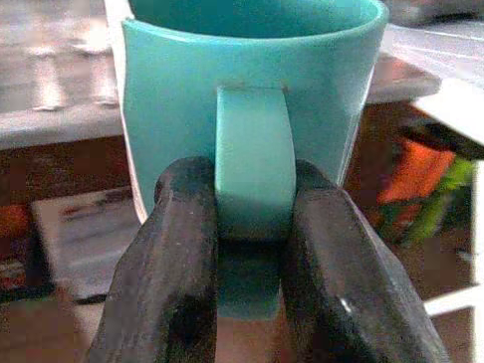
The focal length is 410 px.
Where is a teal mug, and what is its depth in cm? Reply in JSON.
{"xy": [244, 73], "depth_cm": 8.5}
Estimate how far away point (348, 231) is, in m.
0.06
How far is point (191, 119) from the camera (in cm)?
9.5
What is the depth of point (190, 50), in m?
0.09
